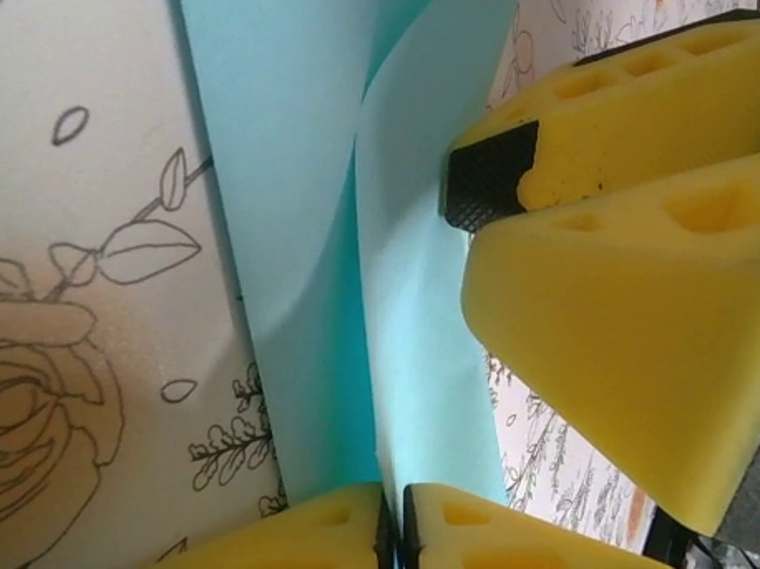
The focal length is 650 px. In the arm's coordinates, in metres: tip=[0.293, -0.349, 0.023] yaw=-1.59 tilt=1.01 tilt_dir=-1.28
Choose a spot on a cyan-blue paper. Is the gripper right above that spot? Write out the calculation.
Cyan-blue paper: pixel (349, 0)
Where the gripper would land: (347, 493)
Offset right in the image ≈ 0.000 m
Offset up in the image ≈ 0.071 m
Image right, in the arm's axes = (cos(yaw), sin(yaw)) = (cos(-1.59), sin(-1.59)) = (-0.019, -1.000)
Image up, in the arm's axes = (-sin(yaw), cos(yaw)) = (1.000, -0.019)
Move = offset right × image right + offset up × image up = 0.000 × (-0.019, -1.000) + 0.071 × (1.000, -0.019) = (0.071, -0.001) m
Goal = tip + move = (0.293, -0.349) + (0.071, -0.001) = (0.364, -0.350) m
Distance to move = √(0.071² + (-0.001)²) = 0.071 m
Lined up (within 0.02 m)? 0.071 ≥ 0.02, so no
